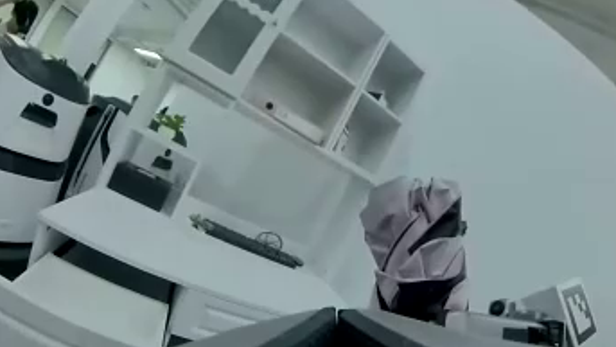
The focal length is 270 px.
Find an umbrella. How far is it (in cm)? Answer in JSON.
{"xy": [415, 240], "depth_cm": 19.5}
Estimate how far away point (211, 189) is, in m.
1.68
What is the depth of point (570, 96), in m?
1.24
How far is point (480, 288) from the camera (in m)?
1.08
